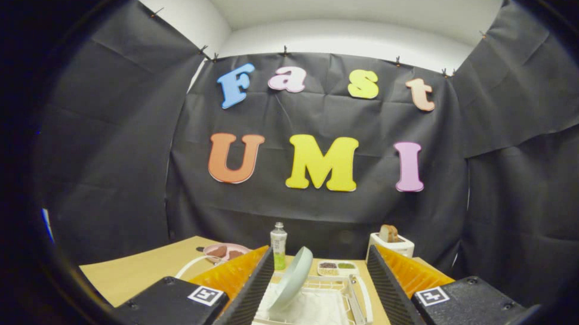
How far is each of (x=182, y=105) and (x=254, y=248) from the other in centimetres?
108.9

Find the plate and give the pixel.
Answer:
(294,278)

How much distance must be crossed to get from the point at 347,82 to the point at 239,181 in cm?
86.7

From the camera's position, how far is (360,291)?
418 mm

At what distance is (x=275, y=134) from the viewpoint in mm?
1004

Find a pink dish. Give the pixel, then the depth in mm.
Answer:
(225, 250), 739 mm

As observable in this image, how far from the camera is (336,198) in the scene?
35.30 inches

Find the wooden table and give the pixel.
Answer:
[134,275]

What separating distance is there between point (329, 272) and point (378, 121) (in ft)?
2.831

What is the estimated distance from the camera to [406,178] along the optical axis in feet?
2.794

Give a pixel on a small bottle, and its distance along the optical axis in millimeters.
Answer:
[278, 245], 653 millimeters

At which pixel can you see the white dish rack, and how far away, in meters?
[319,312], 0.323 meters

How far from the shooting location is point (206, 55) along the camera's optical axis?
3.606 ft

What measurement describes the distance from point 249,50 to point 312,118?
0.833m

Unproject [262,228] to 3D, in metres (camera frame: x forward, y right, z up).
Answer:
(0.923, -0.149, -0.377)

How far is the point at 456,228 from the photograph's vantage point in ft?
2.334

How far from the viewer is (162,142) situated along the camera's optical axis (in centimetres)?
94.3

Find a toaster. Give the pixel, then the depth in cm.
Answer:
(400, 247), 49.5 cm

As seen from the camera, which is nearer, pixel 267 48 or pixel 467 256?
pixel 467 256

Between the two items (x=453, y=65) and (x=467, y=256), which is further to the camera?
(x=453, y=65)

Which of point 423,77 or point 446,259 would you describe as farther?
point 423,77

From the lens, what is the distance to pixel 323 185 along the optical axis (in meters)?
0.920

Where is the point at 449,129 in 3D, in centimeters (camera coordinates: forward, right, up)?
(82.3, 91.7, 24.9)
